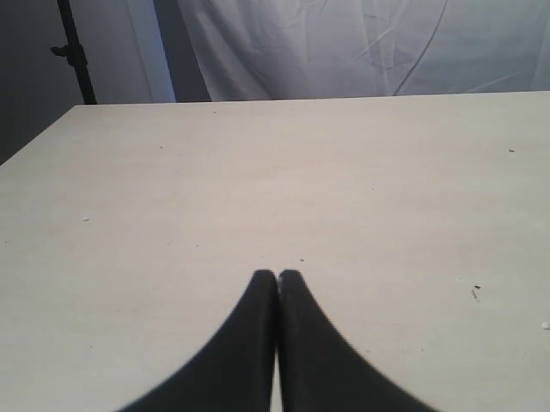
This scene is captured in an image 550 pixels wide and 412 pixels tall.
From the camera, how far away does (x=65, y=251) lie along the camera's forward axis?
16.16 inches

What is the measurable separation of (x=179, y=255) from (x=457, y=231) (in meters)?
0.26

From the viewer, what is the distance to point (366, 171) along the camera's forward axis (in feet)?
1.61

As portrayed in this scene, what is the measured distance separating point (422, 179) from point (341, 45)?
1.342 feet

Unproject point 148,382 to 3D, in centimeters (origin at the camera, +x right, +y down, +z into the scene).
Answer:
(-8.5, 13.3, 29.0)

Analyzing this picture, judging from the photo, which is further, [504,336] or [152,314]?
[152,314]

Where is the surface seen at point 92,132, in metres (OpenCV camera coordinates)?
(-0.271, -0.081, 0.636)

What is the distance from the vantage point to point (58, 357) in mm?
312

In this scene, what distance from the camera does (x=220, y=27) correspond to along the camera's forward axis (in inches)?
33.91

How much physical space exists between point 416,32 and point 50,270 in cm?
68.3

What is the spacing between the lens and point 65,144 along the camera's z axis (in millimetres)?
605

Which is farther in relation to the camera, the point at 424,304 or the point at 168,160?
the point at 168,160

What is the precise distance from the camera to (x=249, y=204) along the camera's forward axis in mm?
453

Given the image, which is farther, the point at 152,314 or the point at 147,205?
the point at 147,205

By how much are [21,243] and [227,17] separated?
0.59 meters

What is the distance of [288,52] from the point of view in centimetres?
82.3

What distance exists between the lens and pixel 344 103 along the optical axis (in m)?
0.66

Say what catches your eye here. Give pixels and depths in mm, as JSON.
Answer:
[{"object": "dark stand pole", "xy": [73, 51], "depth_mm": 754}]
